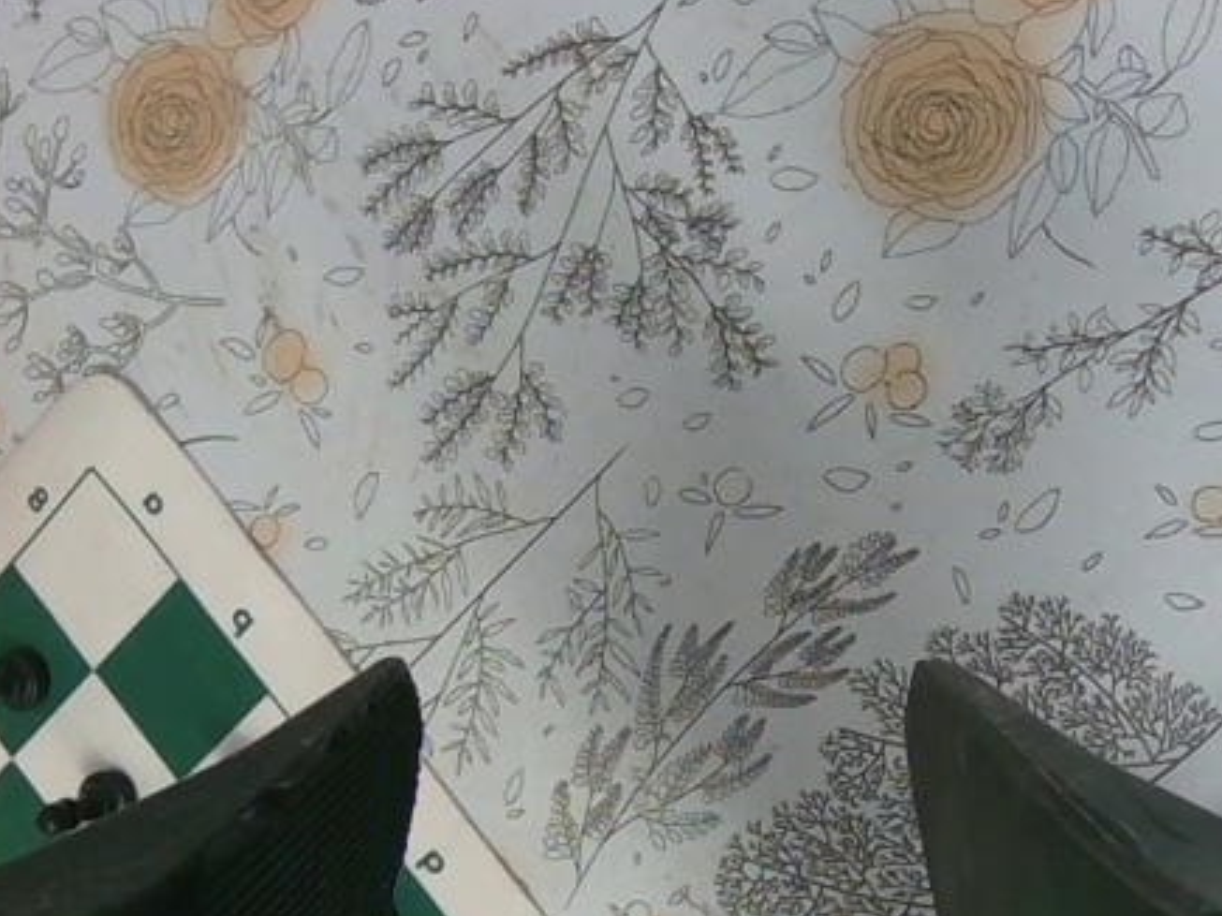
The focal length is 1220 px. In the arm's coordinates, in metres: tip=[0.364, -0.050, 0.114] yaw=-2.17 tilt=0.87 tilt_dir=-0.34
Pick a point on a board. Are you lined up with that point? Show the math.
Board: at (178, 670)
Where the gripper would land if lowered straight down: (825, 608)
Gap right in the picture ≈ -0.161 m
Gap up in the picture ≈ -0.018 m
Picture right, in the arm's axes = (cos(yaw), sin(yaw)) = (cos(-2.17), sin(-2.17)) = (-0.564, -0.826)
Picture up, in the arm's axes = (-sin(yaw), cos(yaw)) = (0.826, -0.564)
Move = gap right × picture right + gap up × picture up = -0.161 × (-0.564, -0.826) + (-0.018) × (0.826, -0.564) = (0.076, 0.143) m
New position = tip + move = (0.364, -0.050) + (0.076, 0.143) = (0.440, 0.093) m
Distance to move = √(0.076² + 0.143²) = 0.162 m
Lined up (within 0.02 m)? 0.162 ≥ 0.02, so no
